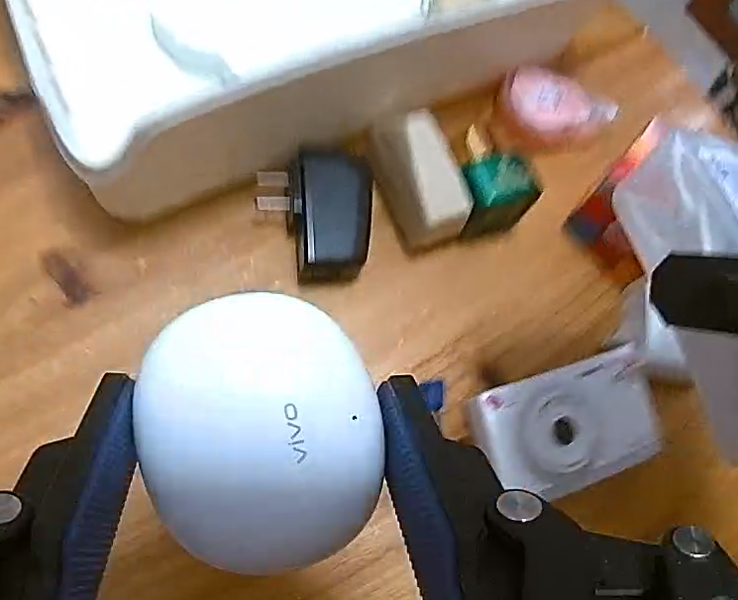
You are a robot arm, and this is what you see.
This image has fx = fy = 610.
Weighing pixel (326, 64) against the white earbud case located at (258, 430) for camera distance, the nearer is the white earbud case located at (258, 430).
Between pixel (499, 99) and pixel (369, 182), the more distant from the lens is pixel (499, 99).
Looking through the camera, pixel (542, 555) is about 75 mm away.
